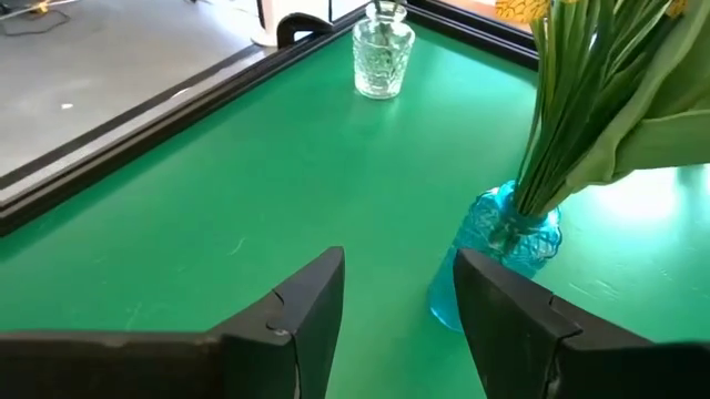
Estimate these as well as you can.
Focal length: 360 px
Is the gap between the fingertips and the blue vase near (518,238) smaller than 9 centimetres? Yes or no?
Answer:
No
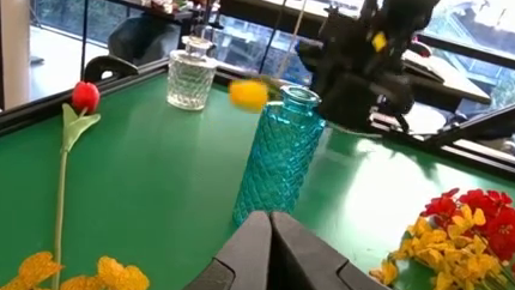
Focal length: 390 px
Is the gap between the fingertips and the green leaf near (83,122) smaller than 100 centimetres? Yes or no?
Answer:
Yes
